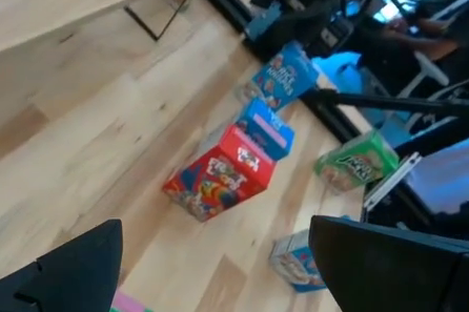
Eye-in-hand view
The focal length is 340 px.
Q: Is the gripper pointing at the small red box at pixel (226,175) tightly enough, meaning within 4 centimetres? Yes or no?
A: no
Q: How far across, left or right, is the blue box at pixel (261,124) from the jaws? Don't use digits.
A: right: eight centimetres
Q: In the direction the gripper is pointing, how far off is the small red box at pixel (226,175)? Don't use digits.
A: twenty-five centimetres
